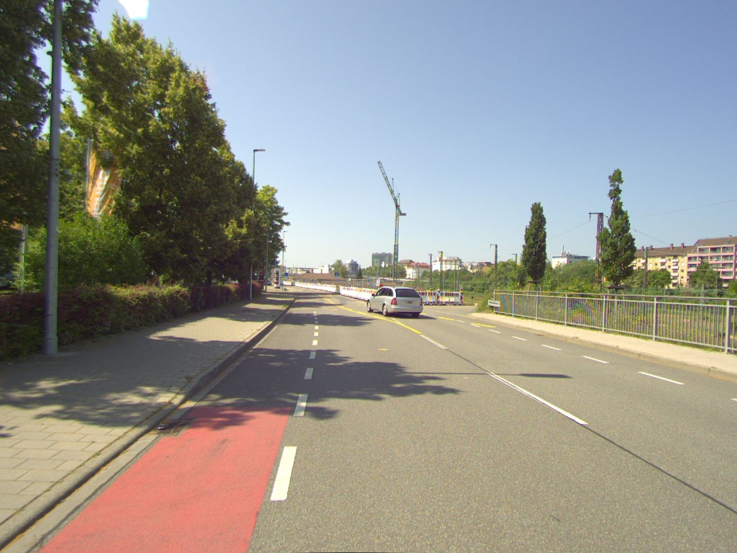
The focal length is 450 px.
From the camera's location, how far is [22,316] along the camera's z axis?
6.93 metres

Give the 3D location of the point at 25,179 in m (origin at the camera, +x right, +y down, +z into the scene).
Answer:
(-5.80, -1.57, 7.48)

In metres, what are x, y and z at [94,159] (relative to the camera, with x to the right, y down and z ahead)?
(-9.77, -4.01, 15.83)

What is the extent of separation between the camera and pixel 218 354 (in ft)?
26.4

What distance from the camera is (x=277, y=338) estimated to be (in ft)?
37.8

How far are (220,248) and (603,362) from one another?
1710 centimetres

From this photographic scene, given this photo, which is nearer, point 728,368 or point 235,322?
point 728,368

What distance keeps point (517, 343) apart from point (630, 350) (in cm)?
266

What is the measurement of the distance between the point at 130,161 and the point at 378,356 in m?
11.8

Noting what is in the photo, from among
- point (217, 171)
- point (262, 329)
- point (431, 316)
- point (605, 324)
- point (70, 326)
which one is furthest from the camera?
point (431, 316)

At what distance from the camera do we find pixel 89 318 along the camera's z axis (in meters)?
9.16

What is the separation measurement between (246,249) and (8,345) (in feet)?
73.9

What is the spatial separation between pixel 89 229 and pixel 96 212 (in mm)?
1292

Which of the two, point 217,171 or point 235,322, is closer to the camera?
point 235,322

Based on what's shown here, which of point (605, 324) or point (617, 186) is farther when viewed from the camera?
point (617, 186)

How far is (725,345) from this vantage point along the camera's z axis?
11690 mm

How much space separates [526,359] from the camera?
31.4 feet

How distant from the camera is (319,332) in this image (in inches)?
526

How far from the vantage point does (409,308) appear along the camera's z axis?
20354 millimetres

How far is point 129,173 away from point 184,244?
12.1 ft

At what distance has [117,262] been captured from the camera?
13.6 metres

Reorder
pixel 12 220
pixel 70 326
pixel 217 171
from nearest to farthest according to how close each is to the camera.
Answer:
pixel 12 220 → pixel 70 326 → pixel 217 171

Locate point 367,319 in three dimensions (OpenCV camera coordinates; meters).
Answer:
(-0.05, 1.61, 17.61)
